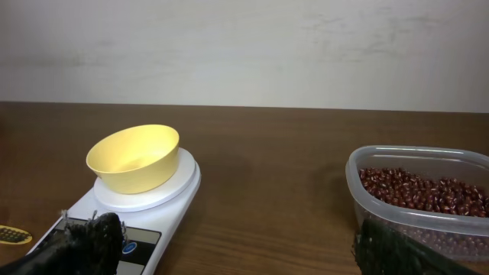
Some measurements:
Query: How far to the left or right of where the gripper is pointing is the white scale at (150, 210)?
[A] left 11.8 cm
[B] right 11.8 cm
Result: A
Query: Give the lateral move that would center the gripper on the pale yellow bowl at (133, 157).
[A] left 17.0 cm
[B] right 17.0 cm
Result: A
Query: Compute the distance along the gripper's forward axis from the finger tips to the pale yellow bowl at (133, 157).
[A] 51.2 cm
[B] 13.4 cm
[C] 26.2 cm
Result: C
Query: Along the gripper's pointing direction, how far is the fingertip plane from the white scale at (150, 210)?
[A] 17.3 cm
[B] 37.7 cm
Result: A
